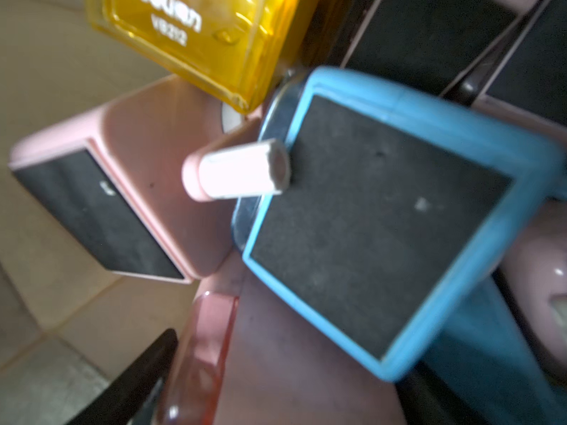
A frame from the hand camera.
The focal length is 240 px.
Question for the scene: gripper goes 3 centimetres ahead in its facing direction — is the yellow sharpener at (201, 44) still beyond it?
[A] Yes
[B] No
B
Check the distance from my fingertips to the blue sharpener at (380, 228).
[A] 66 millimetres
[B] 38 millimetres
A
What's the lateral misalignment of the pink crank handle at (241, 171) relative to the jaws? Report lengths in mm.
left: 10 millimetres
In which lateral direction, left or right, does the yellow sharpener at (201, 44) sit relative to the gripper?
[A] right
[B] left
B
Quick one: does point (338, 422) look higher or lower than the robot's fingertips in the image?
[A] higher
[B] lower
B
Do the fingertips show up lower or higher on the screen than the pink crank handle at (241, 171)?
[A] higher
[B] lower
B
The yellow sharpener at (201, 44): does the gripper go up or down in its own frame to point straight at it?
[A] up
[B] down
A
